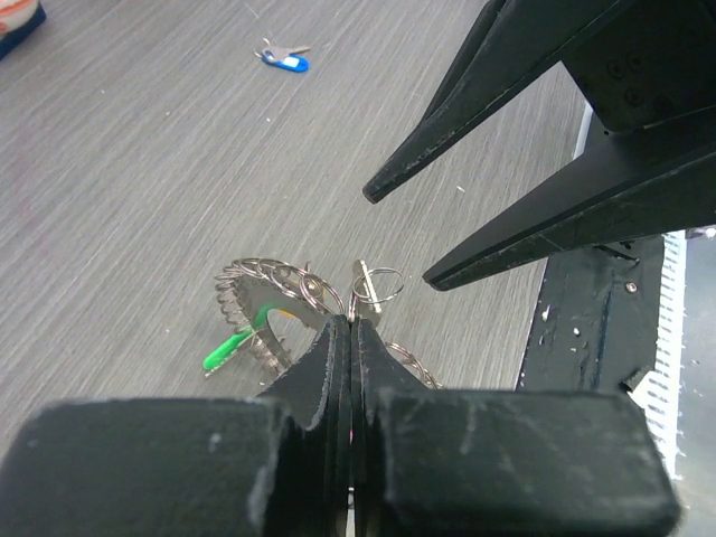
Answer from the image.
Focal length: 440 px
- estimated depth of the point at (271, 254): 0.35 m
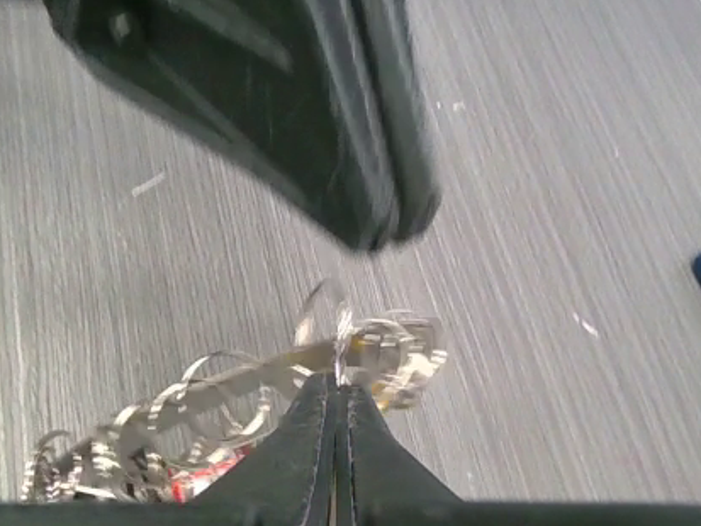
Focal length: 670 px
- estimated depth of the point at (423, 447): 0.36 m
